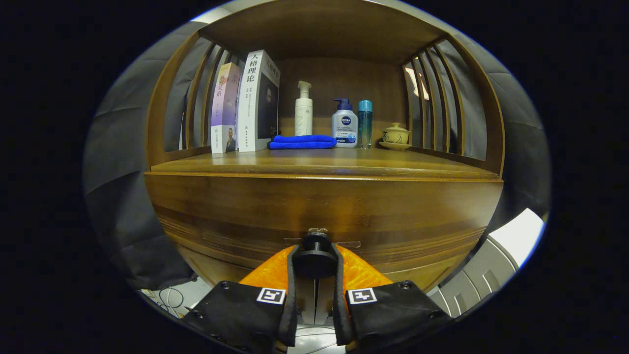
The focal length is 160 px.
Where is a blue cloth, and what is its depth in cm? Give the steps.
Location: (304, 141)
Edge pixels: (270, 142), (335, 141)
Size in pixels = √((335 - 270)² + (142 - 141)²) = 65 px
Real size ≈ 13.1 cm
Depth = focal length · real size / size in pixels = 160 · 13.1 / 65 = 32.2 cm
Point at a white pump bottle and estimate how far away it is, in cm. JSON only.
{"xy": [302, 102], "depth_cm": 32.9}
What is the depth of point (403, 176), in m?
0.14
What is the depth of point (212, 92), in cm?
24.6
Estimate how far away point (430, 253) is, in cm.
15.3
